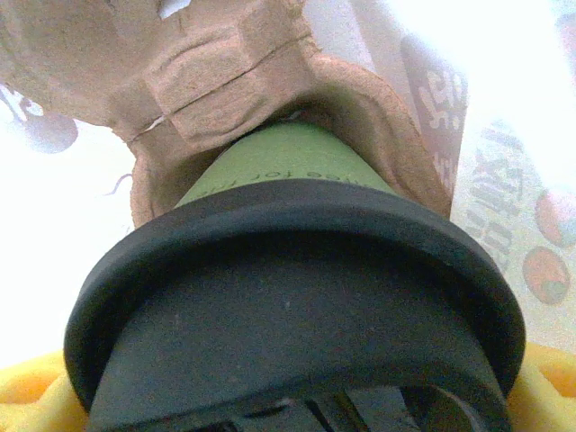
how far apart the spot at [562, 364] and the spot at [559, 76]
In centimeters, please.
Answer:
My estimate is 12.8 centimeters.
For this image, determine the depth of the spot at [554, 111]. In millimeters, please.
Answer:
Somewhere near 149 millimeters.
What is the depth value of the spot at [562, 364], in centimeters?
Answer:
The depth is 6.8 centimeters.
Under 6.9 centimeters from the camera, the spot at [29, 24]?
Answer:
no
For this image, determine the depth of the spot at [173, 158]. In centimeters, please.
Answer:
Somewhere near 13.9 centimeters.
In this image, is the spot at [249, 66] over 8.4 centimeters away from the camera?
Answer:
yes
